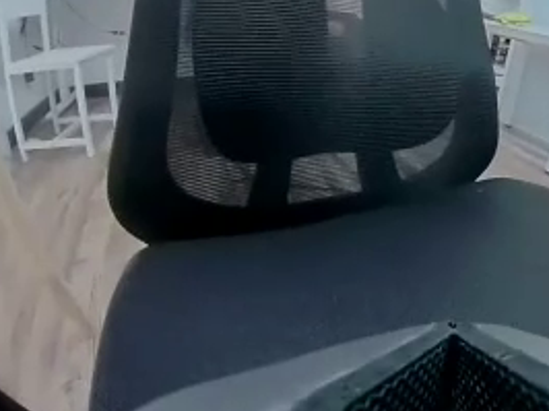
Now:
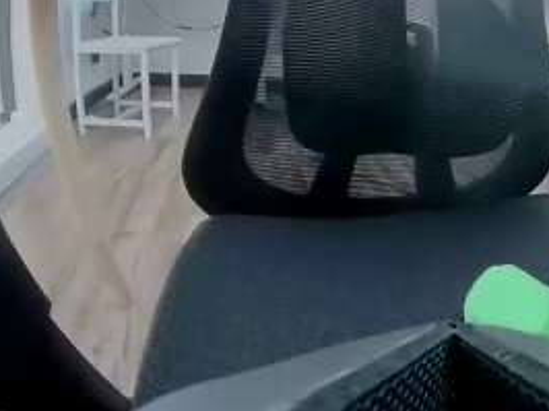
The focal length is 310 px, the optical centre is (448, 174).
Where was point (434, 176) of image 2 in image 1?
[377, 171]
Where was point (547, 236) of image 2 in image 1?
[501, 226]
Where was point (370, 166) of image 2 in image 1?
[308, 169]
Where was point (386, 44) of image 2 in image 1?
[310, 40]
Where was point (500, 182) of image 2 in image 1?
[445, 172]
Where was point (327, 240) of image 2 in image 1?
[263, 255]
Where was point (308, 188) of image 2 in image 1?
[245, 199]
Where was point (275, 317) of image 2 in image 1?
[213, 346]
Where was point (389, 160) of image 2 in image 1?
[327, 160]
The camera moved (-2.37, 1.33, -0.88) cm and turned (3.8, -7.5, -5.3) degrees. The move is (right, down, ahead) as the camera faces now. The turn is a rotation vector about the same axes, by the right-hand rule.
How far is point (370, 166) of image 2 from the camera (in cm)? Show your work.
Same point in image 1: (308, 169)
Lens distortion: too large to triangulate
Estimated depth ≈ 36.3 cm
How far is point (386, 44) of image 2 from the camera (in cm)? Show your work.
Same point in image 1: (310, 40)
Lens distortion: too large to triangulate
Estimated depth ≈ 34.0 cm
